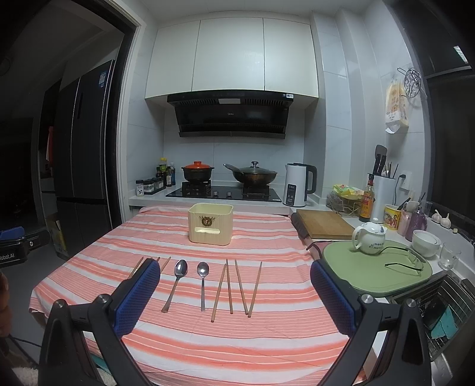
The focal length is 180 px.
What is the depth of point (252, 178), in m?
1.185
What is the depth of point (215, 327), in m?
0.318
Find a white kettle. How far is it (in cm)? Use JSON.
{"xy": [296, 191], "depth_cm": 98.5}
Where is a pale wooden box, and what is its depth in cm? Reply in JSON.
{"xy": [210, 221], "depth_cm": 66.0}
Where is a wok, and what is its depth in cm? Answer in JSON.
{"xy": [253, 176], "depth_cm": 117.0}
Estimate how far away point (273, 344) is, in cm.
27.3
